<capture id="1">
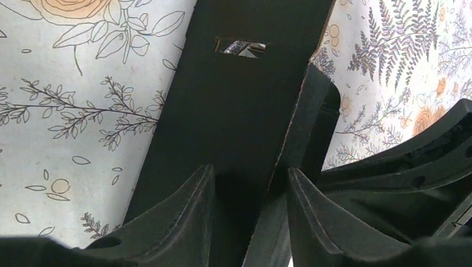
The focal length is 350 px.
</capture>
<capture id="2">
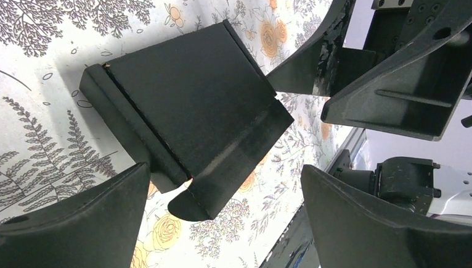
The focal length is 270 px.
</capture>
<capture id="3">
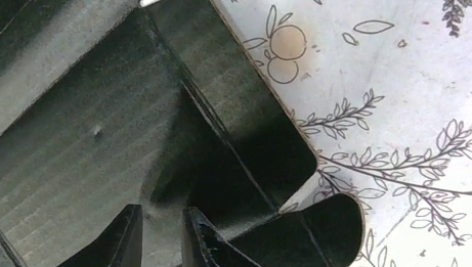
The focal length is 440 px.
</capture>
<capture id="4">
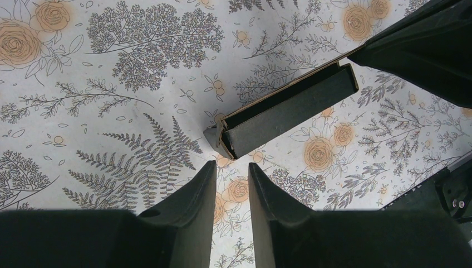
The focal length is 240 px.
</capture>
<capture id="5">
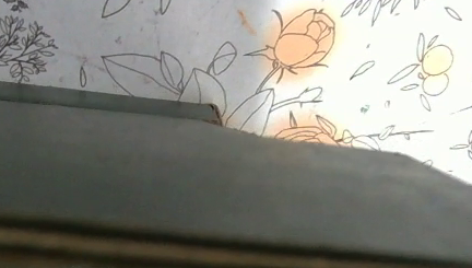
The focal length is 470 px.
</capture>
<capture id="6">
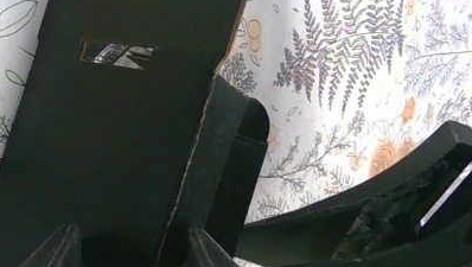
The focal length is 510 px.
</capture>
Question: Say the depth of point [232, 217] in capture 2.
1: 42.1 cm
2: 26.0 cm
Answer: 2

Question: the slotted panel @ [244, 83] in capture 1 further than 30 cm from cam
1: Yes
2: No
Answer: 2

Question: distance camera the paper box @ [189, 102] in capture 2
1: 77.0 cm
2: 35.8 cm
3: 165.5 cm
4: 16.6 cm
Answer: 4

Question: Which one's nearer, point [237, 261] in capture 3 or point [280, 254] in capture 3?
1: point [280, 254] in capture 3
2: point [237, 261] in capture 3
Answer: 2

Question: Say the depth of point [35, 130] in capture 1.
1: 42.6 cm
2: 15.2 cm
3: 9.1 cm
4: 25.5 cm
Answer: 2

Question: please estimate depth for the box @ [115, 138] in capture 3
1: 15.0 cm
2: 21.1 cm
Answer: 1

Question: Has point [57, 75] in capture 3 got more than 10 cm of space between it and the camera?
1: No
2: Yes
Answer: 2

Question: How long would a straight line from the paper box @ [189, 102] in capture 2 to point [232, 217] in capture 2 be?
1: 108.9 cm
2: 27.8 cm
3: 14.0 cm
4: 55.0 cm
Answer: 3

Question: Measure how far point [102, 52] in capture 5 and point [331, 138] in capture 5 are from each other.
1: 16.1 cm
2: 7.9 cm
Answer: 2

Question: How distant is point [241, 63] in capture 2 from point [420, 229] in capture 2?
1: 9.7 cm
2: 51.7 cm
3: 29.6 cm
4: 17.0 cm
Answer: 4

